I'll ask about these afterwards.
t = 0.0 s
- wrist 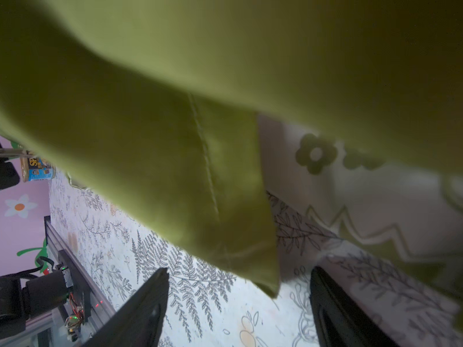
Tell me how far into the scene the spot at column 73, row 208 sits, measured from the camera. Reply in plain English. I'd estimate 0.403 m.
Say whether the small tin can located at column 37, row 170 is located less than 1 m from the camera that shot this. Yes.
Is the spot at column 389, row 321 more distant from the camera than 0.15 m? No.
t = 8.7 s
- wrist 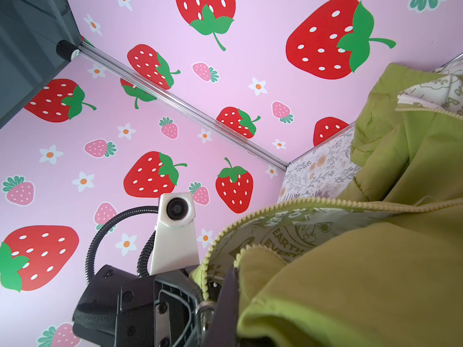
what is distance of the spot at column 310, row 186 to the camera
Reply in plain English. Depth: 0.604 m.
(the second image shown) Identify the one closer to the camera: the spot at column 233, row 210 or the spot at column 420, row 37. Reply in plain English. The spot at column 420, row 37, by the look of it.
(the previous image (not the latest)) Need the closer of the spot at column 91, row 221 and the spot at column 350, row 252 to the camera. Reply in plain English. Going with the spot at column 350, row 252.
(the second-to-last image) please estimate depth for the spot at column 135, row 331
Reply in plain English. 0.069 m from the camera.
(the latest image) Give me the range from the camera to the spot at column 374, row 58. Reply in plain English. The spot at column 374, row 58 sits about 0.417 m away.
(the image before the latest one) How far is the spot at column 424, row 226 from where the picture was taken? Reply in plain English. Its depth is about 0.067 m.
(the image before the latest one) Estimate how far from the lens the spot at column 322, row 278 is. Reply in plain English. 0.082 m.
